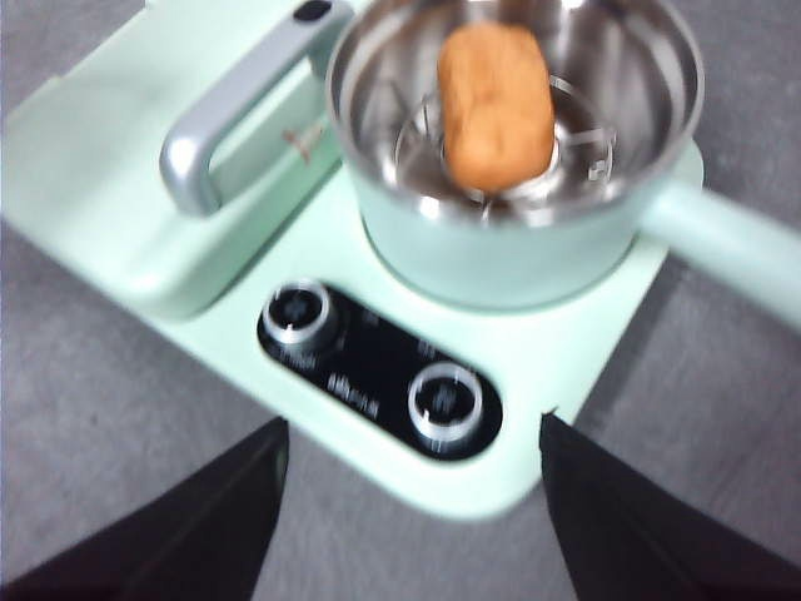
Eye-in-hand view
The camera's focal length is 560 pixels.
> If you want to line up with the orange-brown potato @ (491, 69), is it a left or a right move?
right
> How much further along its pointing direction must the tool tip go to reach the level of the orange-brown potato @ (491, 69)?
approx. 16 cm
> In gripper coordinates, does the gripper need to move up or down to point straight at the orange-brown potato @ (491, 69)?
up
